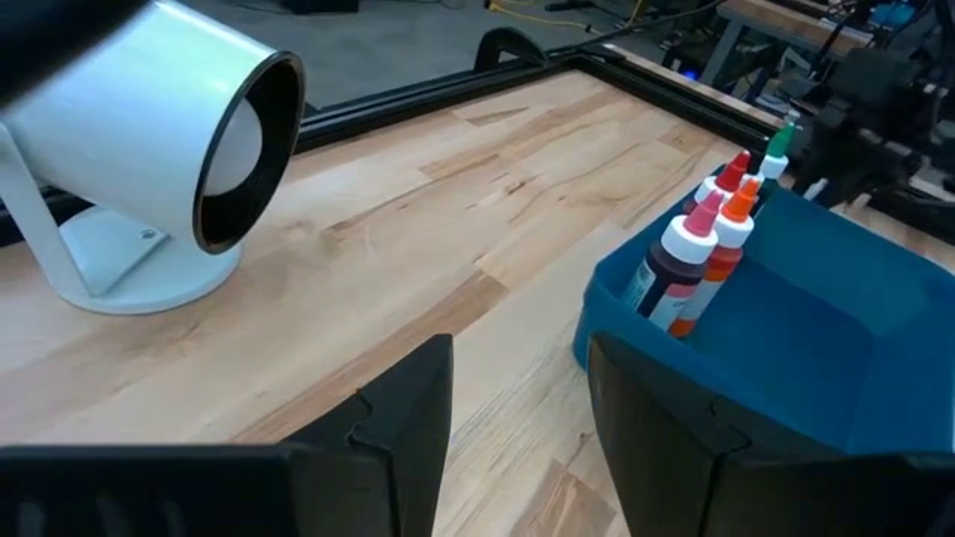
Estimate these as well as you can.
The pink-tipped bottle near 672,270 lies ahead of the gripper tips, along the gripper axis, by 15.9 centimetres.
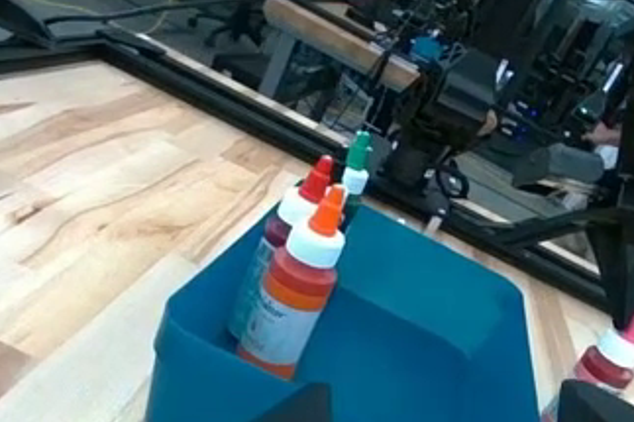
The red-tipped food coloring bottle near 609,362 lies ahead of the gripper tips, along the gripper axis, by 27.9 centimetres.
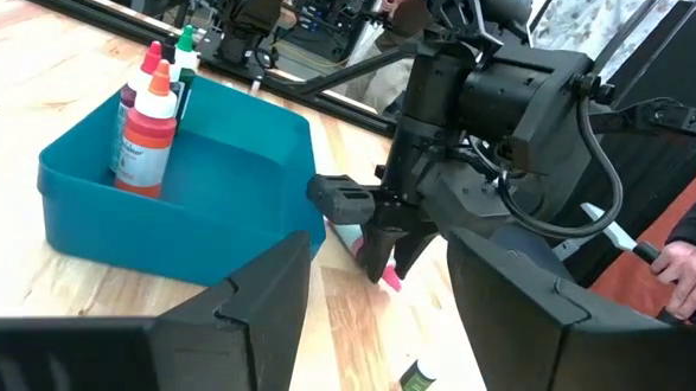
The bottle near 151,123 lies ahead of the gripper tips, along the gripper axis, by 18.6 centimetres.
